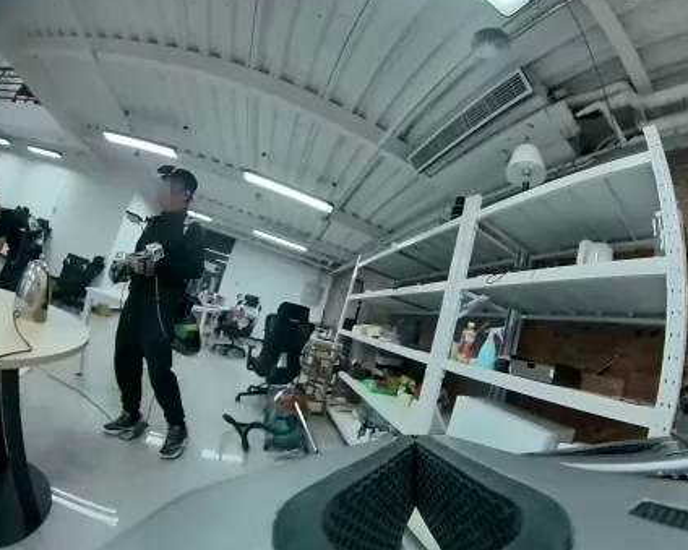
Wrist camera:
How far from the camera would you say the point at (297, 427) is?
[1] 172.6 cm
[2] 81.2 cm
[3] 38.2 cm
[1]
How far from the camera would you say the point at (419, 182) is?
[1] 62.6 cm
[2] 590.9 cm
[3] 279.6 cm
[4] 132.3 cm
[3]
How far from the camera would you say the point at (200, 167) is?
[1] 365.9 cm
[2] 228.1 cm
[1]
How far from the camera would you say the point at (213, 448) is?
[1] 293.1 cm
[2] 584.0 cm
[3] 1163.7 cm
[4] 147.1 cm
[4]
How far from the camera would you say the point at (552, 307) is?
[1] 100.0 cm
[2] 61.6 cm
[1]
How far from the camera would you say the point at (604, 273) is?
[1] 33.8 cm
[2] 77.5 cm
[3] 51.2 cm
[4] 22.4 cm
[3]
